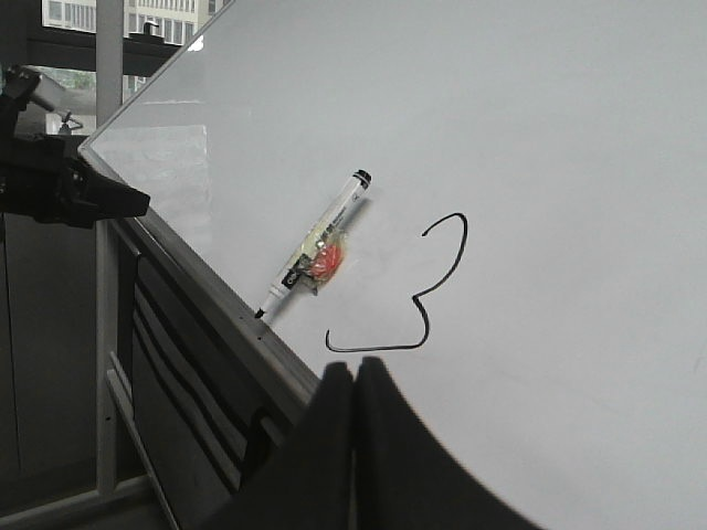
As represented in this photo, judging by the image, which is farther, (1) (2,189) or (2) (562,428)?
(1) (2,189)

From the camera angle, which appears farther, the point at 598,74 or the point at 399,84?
the point at 399,84

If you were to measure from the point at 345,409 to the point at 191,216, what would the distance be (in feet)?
1.703

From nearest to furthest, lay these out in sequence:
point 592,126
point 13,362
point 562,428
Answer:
1. point 562,428
2. point 592,126
3. point 13,362

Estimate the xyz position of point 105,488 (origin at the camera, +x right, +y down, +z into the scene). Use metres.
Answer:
(-0.531, 0.495, 1.149)

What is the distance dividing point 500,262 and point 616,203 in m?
0.073

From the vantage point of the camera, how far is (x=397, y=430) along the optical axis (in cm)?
8.3

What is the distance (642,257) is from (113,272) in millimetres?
893

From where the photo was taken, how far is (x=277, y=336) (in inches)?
15.80

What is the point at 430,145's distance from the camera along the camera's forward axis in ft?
1.424

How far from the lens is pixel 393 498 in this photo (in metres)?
0.066

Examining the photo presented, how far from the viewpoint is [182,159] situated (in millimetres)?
660

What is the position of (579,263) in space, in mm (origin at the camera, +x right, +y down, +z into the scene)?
(126, 6, 308)

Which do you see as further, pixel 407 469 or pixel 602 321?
pixel 602 321

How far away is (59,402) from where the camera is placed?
1080 millimetres

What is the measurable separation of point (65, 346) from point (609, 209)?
103.8 cm

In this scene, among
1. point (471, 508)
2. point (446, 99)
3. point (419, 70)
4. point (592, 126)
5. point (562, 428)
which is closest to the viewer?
point (471, 508)

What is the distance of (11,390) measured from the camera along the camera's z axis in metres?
1.039

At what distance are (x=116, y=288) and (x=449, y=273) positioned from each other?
31.58 inches

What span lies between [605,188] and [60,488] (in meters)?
1.249

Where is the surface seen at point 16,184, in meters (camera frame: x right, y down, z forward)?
(-0.265, -0.053, 0.423)

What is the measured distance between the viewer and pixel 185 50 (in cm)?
87.3

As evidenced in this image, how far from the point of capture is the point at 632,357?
10.47 inches
